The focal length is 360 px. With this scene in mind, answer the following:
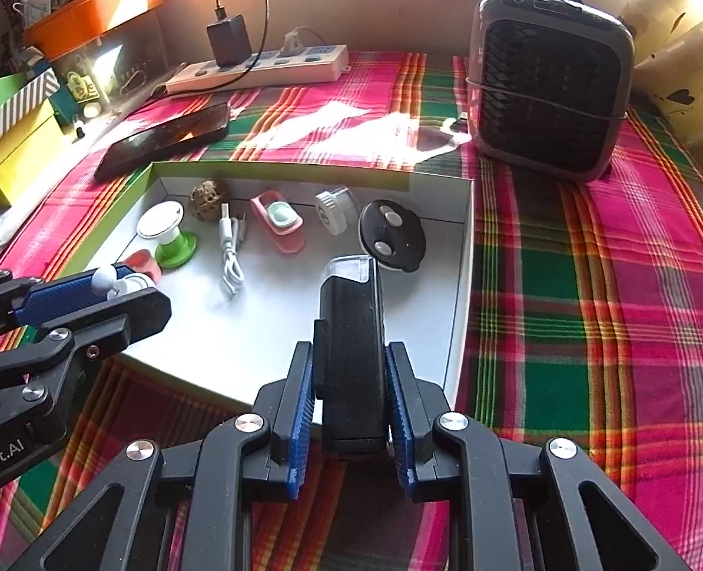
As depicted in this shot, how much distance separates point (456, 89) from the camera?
34.1cm

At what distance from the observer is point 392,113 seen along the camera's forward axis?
0.311m

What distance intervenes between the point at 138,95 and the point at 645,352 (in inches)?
28.09

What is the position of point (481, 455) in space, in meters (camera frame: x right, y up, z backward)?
(0.028, -0.037, -0.068)

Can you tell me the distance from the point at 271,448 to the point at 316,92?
0.371m

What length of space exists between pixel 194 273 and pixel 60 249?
0.174 metres

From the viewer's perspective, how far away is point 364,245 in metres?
0.185

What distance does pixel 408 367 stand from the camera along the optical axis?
103 mm

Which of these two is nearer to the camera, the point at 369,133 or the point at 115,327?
the point at 115,327

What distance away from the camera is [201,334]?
18.9 cm

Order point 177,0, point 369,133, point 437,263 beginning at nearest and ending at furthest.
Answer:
1. point 437,263
2. point 369,133
3. point 177,0

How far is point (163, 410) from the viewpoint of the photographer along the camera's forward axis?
16.5cm

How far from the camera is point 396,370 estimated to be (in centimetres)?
10.2

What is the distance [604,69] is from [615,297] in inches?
5.56

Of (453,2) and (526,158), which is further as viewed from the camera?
(453,2)

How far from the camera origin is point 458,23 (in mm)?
394

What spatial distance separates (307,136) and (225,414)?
0.237m

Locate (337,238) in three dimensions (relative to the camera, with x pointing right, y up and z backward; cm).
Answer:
(-0.8, 2.9, -21.9)

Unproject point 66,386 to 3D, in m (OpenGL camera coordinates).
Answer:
(-0.080, -0.030, -0.076)

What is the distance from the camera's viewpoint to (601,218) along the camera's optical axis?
21.1cm

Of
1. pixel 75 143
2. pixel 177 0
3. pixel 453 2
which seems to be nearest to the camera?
pixel 453 2

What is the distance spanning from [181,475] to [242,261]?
6.46 inches

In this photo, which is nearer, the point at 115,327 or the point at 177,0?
the point at 115,327
